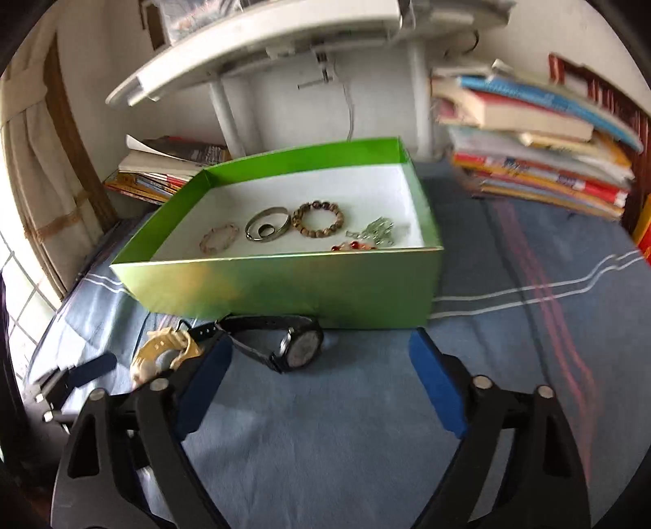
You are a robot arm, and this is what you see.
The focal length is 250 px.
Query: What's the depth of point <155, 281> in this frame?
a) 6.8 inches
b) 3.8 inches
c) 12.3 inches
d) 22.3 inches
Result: a)
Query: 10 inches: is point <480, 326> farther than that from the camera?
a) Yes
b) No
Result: b)
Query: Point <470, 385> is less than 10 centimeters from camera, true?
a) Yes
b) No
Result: a)
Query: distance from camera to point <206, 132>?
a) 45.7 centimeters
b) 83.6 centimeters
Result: a)
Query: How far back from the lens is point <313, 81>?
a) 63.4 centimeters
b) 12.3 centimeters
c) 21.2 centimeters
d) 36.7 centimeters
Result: d)
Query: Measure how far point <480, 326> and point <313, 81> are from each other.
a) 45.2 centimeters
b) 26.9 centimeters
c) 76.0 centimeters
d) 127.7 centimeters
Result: a)
